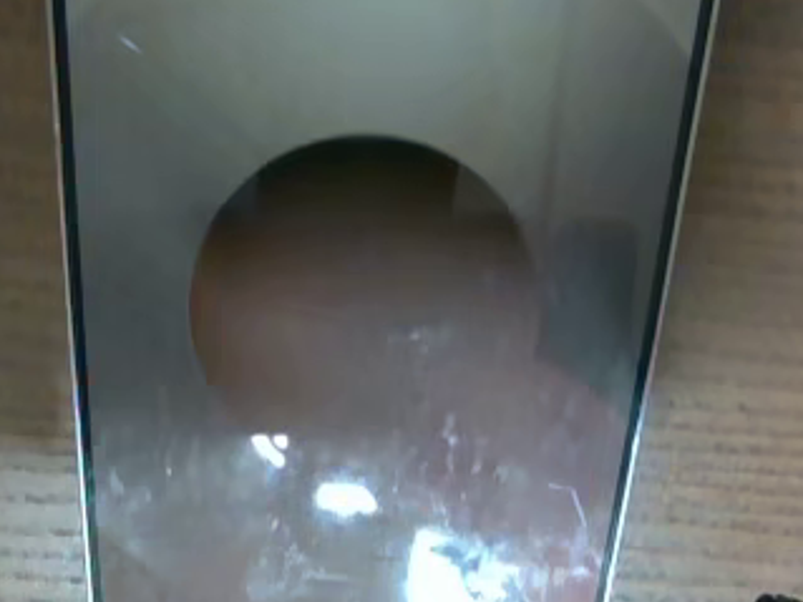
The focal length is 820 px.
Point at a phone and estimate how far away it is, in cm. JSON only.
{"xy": [378, 86], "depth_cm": 9.8}
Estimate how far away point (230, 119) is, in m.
0.099
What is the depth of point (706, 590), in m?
0.134
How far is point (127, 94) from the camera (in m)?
0.097
